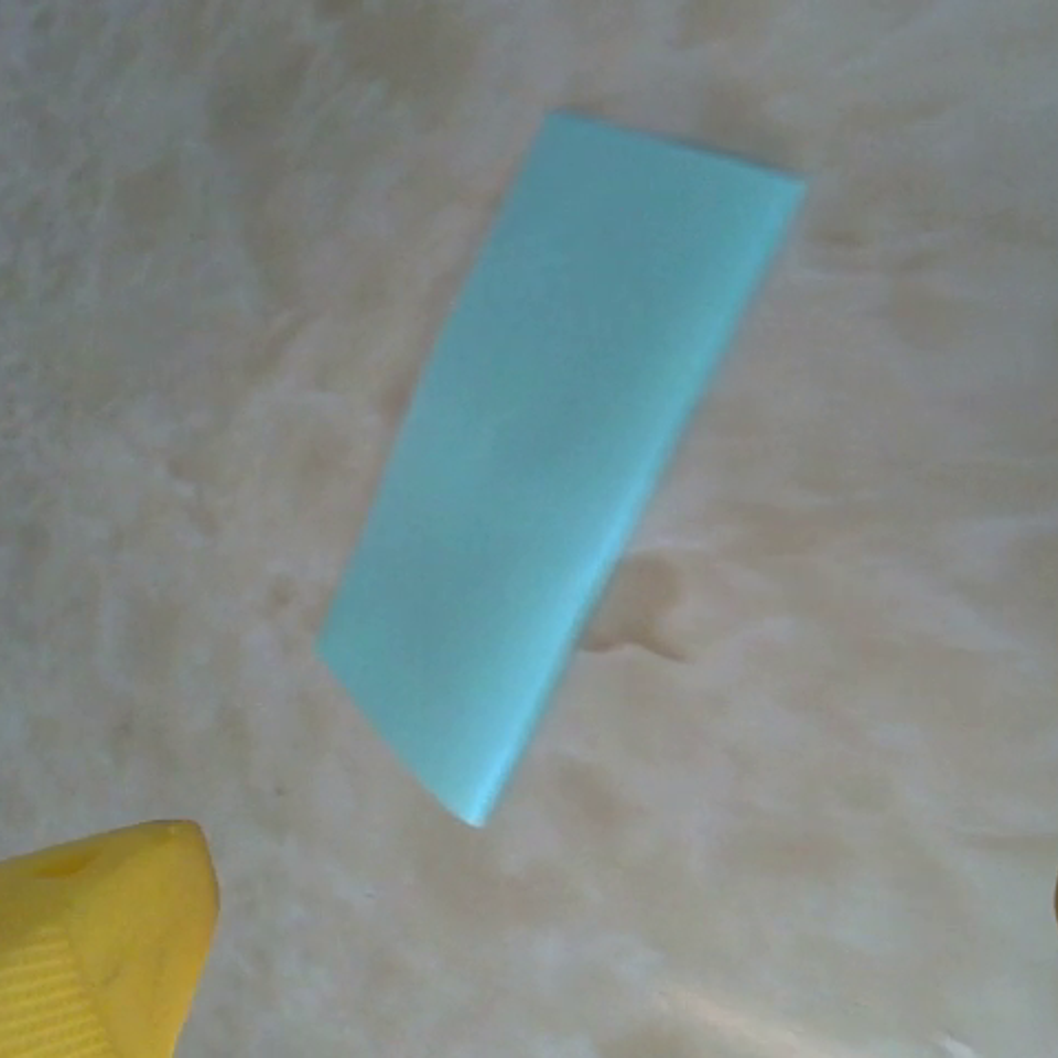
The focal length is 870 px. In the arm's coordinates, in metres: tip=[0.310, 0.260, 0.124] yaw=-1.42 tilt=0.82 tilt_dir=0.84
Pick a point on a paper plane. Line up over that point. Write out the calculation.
Paper plane: pixel (556, 452)
Going straight down, the gripper lands at: (931, 768)
Gap right in the picture ≈ -0.101 m
Gap up in the picture ≈ 0.083 m
Picture right, in the arm's axes = (cos(yaw), sin(yaw)) = (cos(-1.42), sin(-1.42)) = (0.150, -0.989)
Picture up, in the arm's axes = (-sin(yaw), cos(yaw)) = (0.989, 0.150)
Move = gap right × picture right + gap up × picture up = -0.101 × (0.150, -0.989) + 0.083 × (0.989, 0.150) = (0.067, 0.112) m
Target = tip + move = (0.310, 0.260) + (0.067, 0.112) = (0.377, 0.372) m
Length of the move = √(0.067² + 0.112²) = 0.131 m
Lined up already (within 0.02 m)? 0.131 ≥ 0.02, so no
